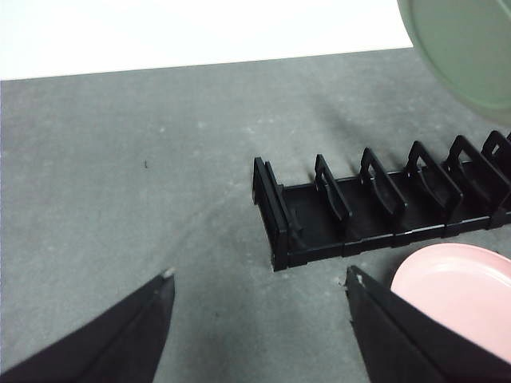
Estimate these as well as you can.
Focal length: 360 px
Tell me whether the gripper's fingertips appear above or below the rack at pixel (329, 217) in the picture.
In the picture, the gripper's fingertips are below the rack at pixel (329, 217).
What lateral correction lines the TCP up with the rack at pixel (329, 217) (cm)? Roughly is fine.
To line the gripper up with the rack at pixel (329, 217), it needs to move 9 cm to the right.
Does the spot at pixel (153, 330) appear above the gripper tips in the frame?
No.
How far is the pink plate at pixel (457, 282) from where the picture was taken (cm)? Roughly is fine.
The picture puts the pink plate at pixel (457, 282) at a depth of 43 cm.
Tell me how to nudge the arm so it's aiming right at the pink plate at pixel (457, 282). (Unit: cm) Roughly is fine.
For a straight-on approach to the pink plate at pixel (457, 282), shift the end effector 23 cm to the right and 18 cm down.
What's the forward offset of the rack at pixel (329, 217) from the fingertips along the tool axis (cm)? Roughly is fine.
Projected onto the approach axis, the distance from the fingertips to the rack at pixel (329, 217) comes to 33 cm.
